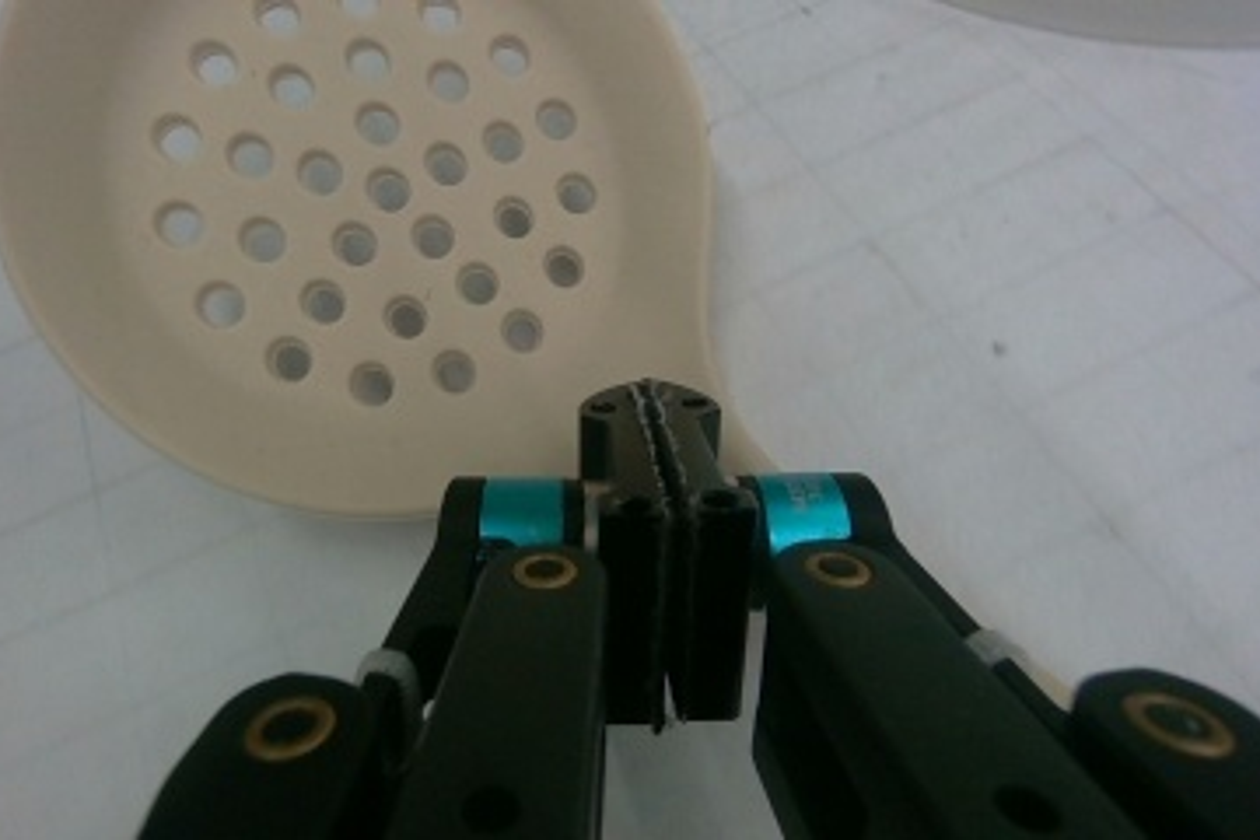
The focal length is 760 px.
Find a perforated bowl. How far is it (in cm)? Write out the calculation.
Position in the image: (348, 201)
Opposite edges: (5, 257), (705, 257)
Apparent size = 705 - 5 = 700 px
Actual size ~ 9.5 cm
Distance from the camera = focal length * actual size / apparent size = 760 * 9.5 / 700 = 10.3 cm
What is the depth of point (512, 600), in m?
0.066
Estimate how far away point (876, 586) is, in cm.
6.7
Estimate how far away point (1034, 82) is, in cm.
14.5
